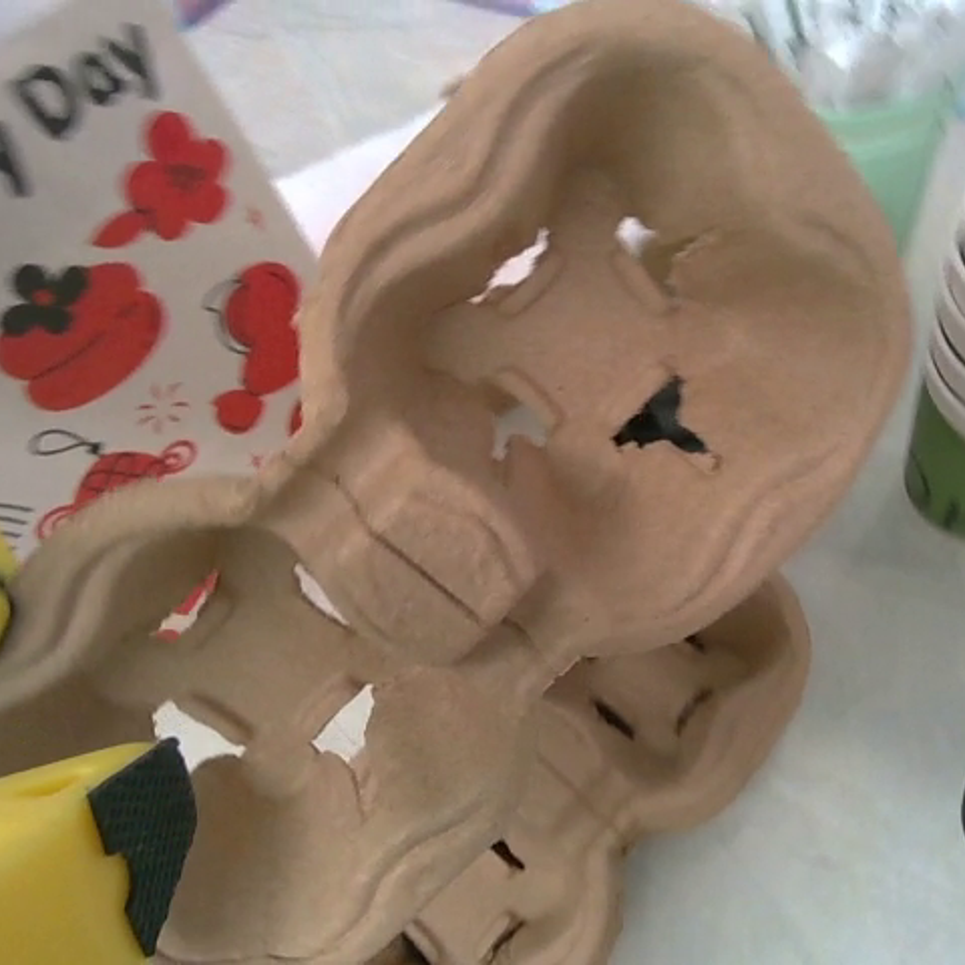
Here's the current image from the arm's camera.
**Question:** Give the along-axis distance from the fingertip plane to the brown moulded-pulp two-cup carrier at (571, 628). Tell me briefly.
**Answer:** Estimated 6.3 cm.

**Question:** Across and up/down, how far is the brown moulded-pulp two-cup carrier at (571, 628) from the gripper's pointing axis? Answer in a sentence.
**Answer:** It's 0.1 cm left and 2.4 cm down.

